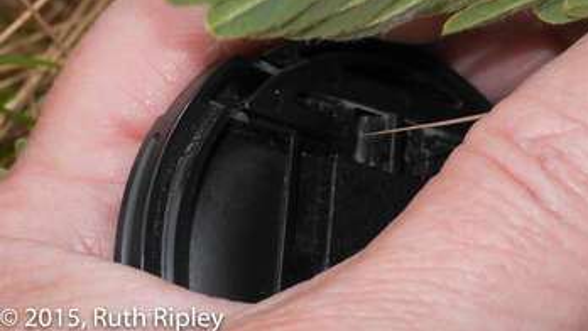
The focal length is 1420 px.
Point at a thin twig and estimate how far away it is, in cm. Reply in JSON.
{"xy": [428, 125], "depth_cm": 16.2}
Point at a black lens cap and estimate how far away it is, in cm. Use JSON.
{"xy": [288, 162], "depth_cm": 17.2}
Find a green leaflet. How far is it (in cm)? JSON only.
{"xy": [509, 2], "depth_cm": 15.6}
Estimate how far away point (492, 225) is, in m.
0.147
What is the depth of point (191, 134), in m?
0.165
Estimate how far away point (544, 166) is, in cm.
15.2
